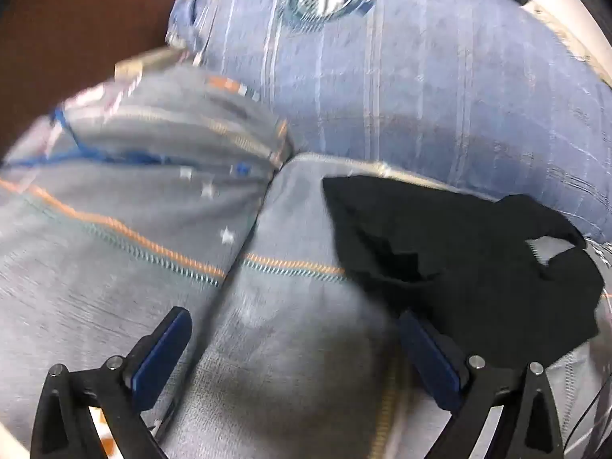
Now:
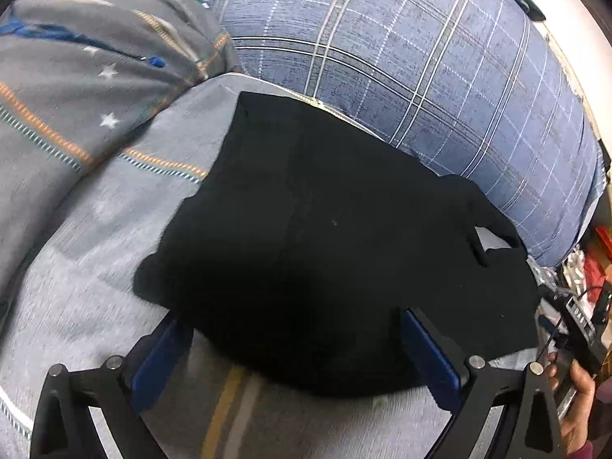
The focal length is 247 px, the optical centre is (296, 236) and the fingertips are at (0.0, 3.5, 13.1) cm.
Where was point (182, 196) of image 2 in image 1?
[318, 293]
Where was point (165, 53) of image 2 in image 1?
[246, 157]
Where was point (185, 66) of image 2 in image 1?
[264, 164]
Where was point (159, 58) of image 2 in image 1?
[243, 163]
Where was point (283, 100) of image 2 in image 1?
[359, 179]
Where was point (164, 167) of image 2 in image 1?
[289, 268]
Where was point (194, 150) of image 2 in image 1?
[308, 247]
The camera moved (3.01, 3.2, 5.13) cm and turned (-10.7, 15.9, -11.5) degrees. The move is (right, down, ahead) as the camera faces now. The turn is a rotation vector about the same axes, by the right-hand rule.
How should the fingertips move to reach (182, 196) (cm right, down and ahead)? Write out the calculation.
Same point in image 1: (318, 293)
Lens distortion: too large to triangulate
Depth by eye ≈ 14.8 cm
Right of the camera ≈ -7.4 cm
Down from the camera ≈ -2.6 cm
From the fingertips = (right, down, depth) - fingertips = (-7.4, -2.6, 14.8) - (0.0, 3.5, 13.1) = (-7.4, -6.1, 1.7) cm
Between the fingers? no
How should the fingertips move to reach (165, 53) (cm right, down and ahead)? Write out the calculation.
Same point in image 1: (246, 157)
Lens distortion: too large to triangulate
Depth by eye ≈ 17.4 cm
Right of the camera ≈ -13.4 cm
Down from the camera ≈ -18.8 cm
From the fingertips = (right, down, depth) - fingertips = (-13.4, -18.8, 17.4) - (0.0, 3.5, 13.1) = (-13.4, -22.3, 4.3) cm
Between the fingers? no
